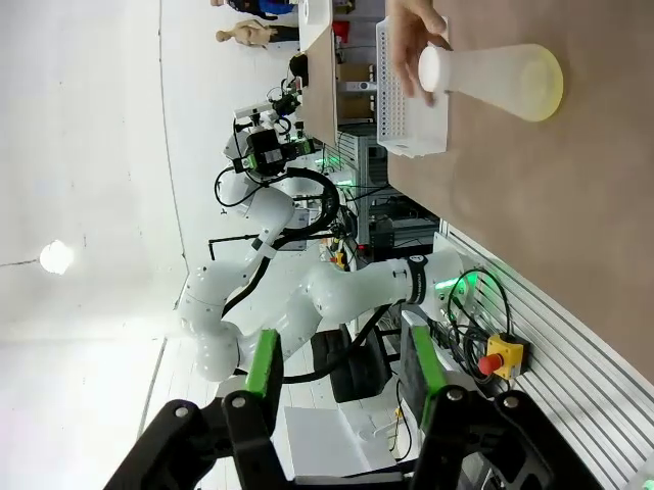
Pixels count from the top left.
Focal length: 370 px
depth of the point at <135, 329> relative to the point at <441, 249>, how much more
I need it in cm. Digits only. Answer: 272.3
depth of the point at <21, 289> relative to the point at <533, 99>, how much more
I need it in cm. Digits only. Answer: 336.4
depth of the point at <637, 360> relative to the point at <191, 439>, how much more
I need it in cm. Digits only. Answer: 19.5
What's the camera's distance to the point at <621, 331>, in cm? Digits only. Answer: 31.0
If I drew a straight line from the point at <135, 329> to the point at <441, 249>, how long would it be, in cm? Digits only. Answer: 379.4
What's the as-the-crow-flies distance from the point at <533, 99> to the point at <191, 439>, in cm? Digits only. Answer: 48.1
